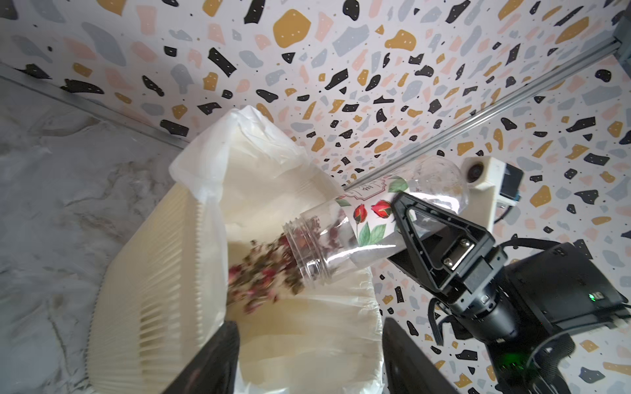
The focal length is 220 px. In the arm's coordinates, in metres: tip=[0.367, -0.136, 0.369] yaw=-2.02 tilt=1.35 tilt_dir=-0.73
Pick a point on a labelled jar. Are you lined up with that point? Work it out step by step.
Labelled jar: at (341, 236)
Spot straight below the gripper: (131, 376)
Gap right in the image: about 0.039 m
Gap up in the image: about 0.069 m
Image right, in the arm's axes = (cos(yaw), sin(yaw)) = (cos(-2.02), sin(-2.02)) = (-0.434, -0.901)
Image up, in the arm's axes = (-sin(yaw), cos(yaw)) = (0.901, -0.434)
Move = gap right * image right + gap up * image up = 0.039 * (-0.434, -0.901) + 0.069 * (0.901, -0.434) = (0.045, -0.065) m
New position = tip + move = (0.367, -0.136) + (0.045, -0.065) = (0.412, -0.201) m
Length of the move = sqrt(0.045^2 + (-0.065)^2) = 0.079 m
Lined up (within 0.02 m)? 0.079 >= 0.02, so no
